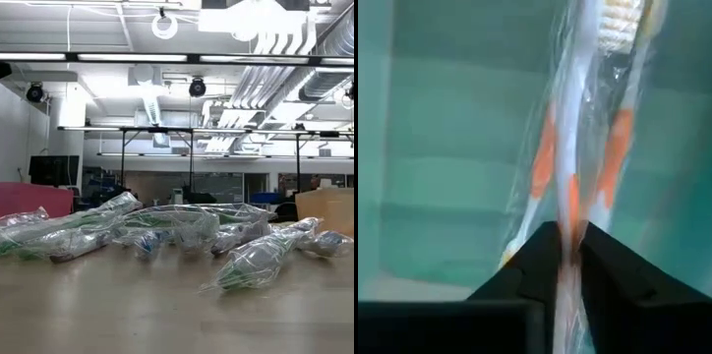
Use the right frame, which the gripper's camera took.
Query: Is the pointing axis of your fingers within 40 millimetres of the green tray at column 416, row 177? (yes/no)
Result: no
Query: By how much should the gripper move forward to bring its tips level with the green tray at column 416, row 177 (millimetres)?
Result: 79 millimetres
